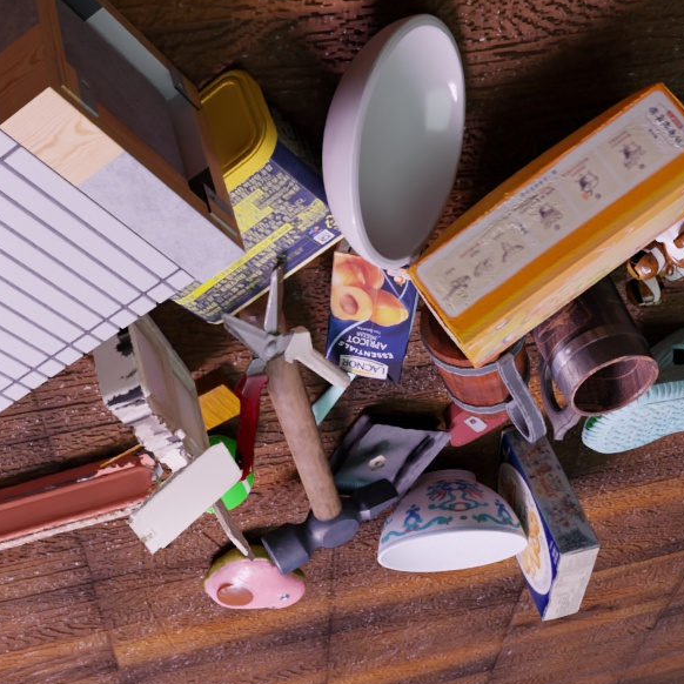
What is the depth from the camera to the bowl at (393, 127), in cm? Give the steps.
Opposite edges: (423, 14), (381, 268)
Real size across the view ≈ 15.6 cm
Apparent size = √((423 - 381)² + (268 - 14)²) = 257 px
Focal length ≈ 1080 px
Distance from the camera = focal length × real size / apparent size = 1080 × 15.6 / 257 = 65.6 cm
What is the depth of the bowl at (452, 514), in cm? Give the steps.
Opposite edges: (379, 536), (526, 536)
Real size across the view ≈ 14.3 cm
Apparent size = 526 - 379 = 147 px
Distance from the camera = focal length × real size / apparent size = 1080 × 14.3 / 147 = 105.1 cm
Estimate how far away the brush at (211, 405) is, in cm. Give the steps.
Opposite edges: (100, 464), (234, 392)
Real size across the view ≈ 12.4 cm
Apparent size = √((234 - 100)² + (464 - 392)²) = 152 px
Distance from the camera = focal length × real size / apparent size = 1080 × 12.4 / 152 = 88.1 cm
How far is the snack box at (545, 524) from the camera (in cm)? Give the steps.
Opposite edges: (504, 431), (579, 609)
Real size across the view ≈ 18.9 cm
Apparent size = √((579 - 504)² + (609 - 431)²) = 193 px
Distance from the camera = focal length × real size / apparent size = 1080 × 18.9 / 193 = 105.8 cm
